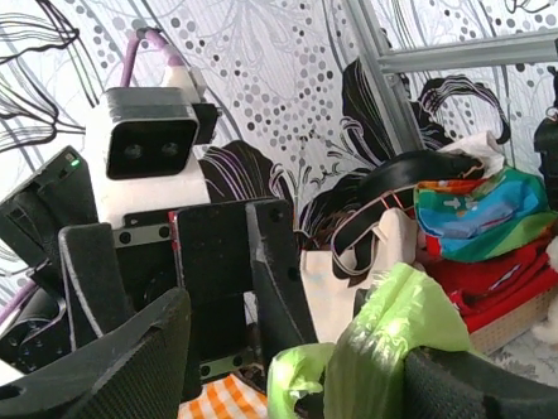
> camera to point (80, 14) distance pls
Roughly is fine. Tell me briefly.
Close to 710 millimeters.
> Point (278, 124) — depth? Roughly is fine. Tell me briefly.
It's 892 millimeters away.
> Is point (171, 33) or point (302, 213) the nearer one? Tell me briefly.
Going with point (171, 33).
